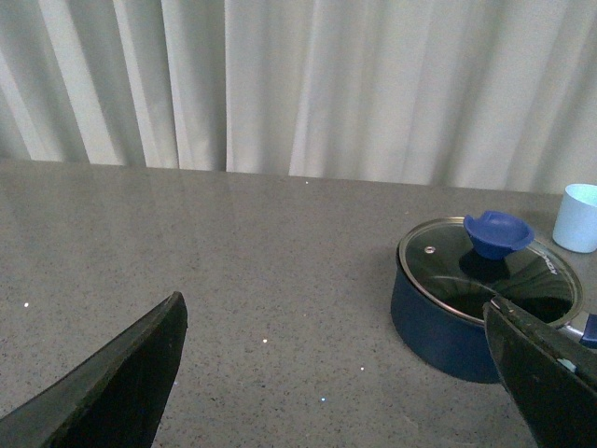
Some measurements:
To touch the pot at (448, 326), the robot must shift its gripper 4.9 inches to the right, 6.6 inches down and 6.4 inches forward.
